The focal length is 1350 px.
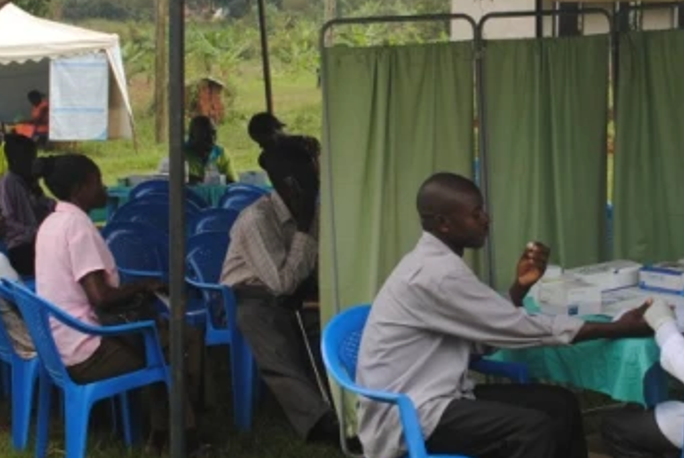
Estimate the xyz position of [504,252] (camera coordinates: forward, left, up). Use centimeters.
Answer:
(594, -72, -10)

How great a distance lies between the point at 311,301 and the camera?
19.7 ft

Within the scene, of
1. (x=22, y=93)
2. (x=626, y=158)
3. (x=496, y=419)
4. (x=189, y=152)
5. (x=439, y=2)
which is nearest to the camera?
(x=496, y=419)

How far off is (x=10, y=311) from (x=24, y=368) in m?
0.26

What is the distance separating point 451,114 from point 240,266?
3.64 feet

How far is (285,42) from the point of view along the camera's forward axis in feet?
115

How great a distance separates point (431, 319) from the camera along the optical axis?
4.33 metres

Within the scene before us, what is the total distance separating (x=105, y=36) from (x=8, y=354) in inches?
705

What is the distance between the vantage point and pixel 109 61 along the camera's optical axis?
937 inches

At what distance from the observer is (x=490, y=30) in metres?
21.4

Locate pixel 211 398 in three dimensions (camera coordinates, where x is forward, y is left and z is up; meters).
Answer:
(6.70, 0.63, -0.82)

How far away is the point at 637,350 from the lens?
14.4 ft

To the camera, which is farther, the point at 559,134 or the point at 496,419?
the point at 559,134

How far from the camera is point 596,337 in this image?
4.41m

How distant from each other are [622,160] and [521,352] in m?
1.33

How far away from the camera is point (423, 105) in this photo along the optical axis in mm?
5718

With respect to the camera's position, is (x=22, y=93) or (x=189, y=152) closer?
(x=189, y=152)

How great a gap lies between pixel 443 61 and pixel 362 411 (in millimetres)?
1846

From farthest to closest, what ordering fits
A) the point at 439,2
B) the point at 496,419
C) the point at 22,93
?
the point at 439,2, the point at 22,93, the point at 496,419

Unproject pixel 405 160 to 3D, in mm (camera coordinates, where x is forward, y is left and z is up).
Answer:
(5711, -271, 291)

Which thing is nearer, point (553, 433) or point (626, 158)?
point (553, 433)

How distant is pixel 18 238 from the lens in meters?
7.89

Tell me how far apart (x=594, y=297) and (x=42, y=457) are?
8.19 ft
